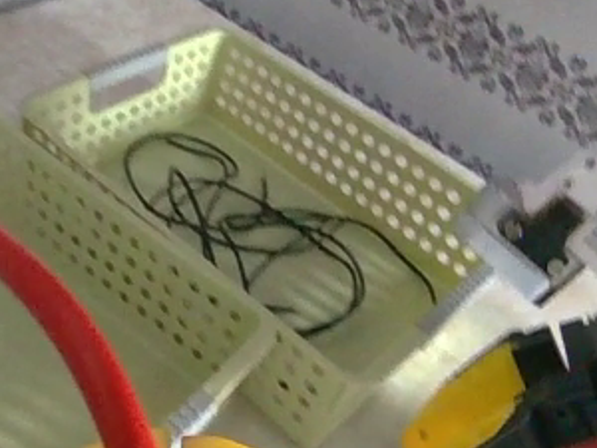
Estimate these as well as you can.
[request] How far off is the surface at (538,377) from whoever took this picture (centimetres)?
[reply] 32.8 cm
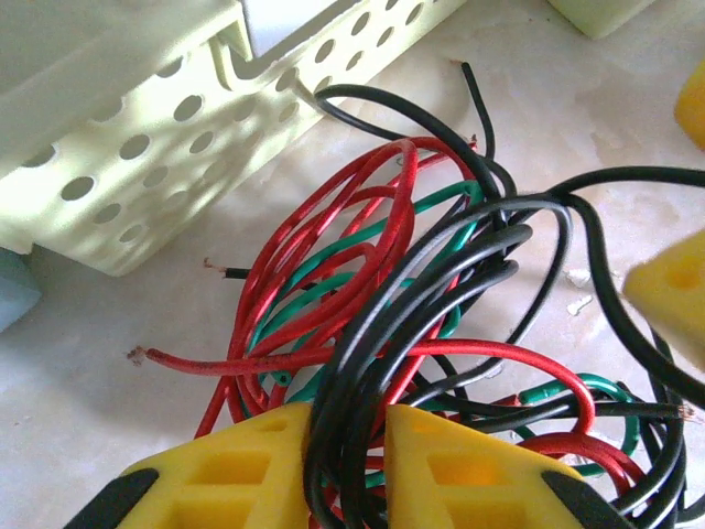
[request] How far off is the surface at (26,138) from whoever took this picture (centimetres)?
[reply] 6.1 cm
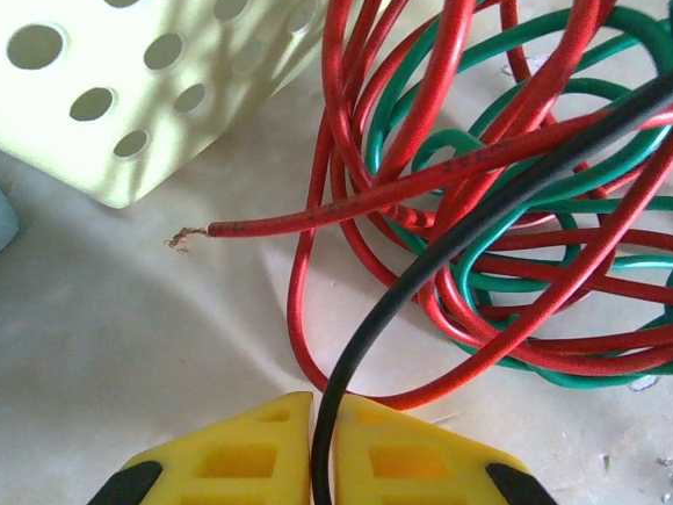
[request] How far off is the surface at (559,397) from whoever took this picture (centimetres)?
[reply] 10.0 cm
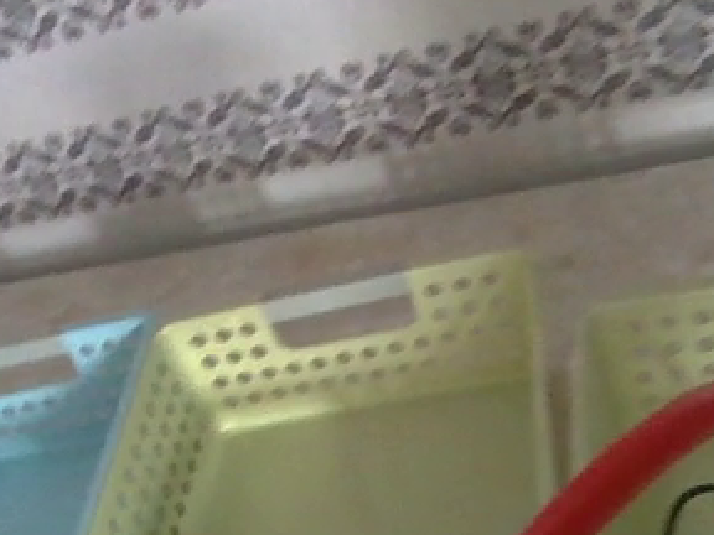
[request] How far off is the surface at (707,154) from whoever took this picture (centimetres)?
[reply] 65.6 cm
